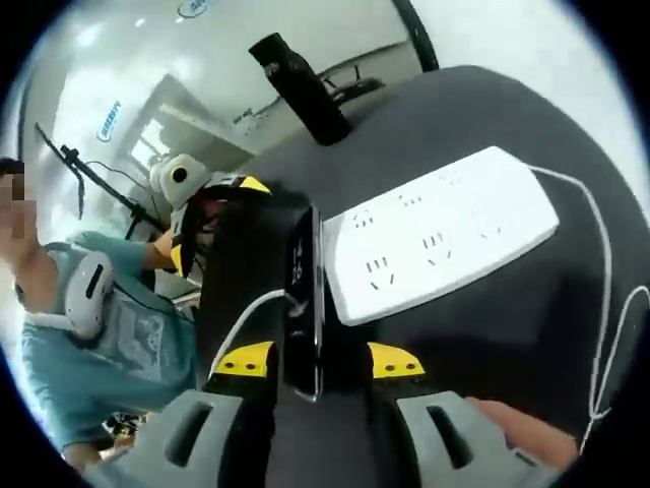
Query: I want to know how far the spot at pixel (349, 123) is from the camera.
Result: around 0.344 m
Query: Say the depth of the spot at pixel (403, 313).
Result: around 0.156 m
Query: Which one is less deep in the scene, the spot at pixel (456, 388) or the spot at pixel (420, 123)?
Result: the spot at pixel (456, 388)
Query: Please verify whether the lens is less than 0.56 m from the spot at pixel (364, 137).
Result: yes
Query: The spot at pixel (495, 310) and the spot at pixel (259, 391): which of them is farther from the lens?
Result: the spot at pixel (495, 310)
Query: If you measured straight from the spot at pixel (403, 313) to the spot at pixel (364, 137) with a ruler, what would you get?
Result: around 0.264 m
